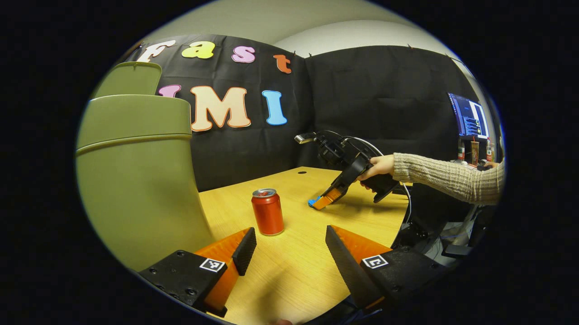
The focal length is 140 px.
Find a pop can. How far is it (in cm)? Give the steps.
Position in the image: (268, 212)
Endpoints: (254, 214), (281, 209)
Size in the image = √((281 − 254)² + (214 − 209)²) = 27 px
Actual size ≈ 5.1 cm
Distance from the camera = focal length × actual size / size in the image = 140 × 5.1 / 27 = 26.4 cm
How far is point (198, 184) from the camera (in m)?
0.597
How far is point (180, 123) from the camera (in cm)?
12.2
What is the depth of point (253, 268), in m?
0.172
